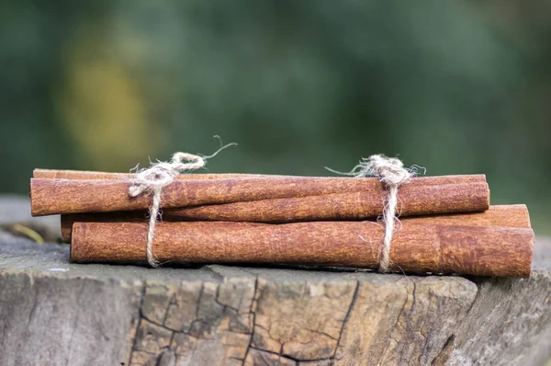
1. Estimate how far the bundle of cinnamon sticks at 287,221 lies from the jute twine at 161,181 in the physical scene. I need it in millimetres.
Roughly 23mm in a straight line.
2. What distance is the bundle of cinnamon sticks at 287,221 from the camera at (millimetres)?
Somewhere near 171mm.
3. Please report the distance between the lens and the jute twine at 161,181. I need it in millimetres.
Estimated at 168mm.
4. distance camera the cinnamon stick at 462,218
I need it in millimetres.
172mm from the camera.
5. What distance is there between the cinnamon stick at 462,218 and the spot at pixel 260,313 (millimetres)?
Roughly 42mm in a straight line.
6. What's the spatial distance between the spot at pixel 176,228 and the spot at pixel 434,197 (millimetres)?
45mm or so.
